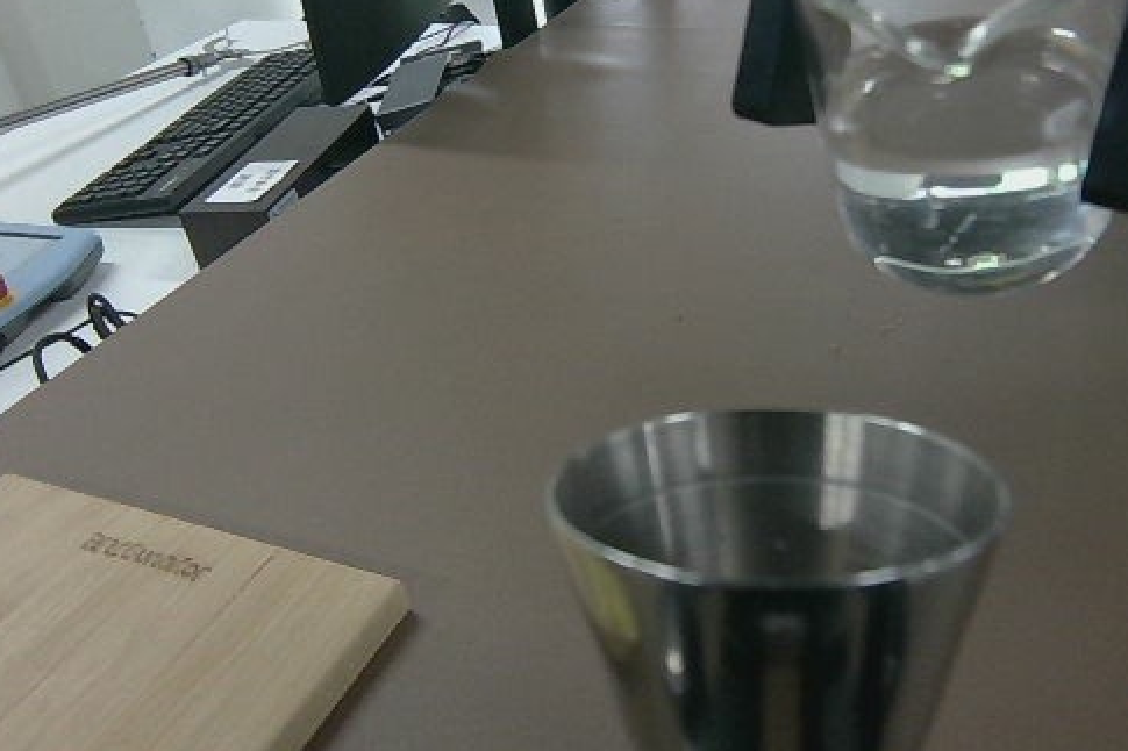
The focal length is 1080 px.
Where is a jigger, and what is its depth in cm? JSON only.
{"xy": [852, 535], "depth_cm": 12.9}
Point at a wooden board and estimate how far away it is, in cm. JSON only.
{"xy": [138, 663], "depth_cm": 41.8}
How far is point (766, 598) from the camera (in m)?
0.092
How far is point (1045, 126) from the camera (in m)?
0.139
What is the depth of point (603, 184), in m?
0.786
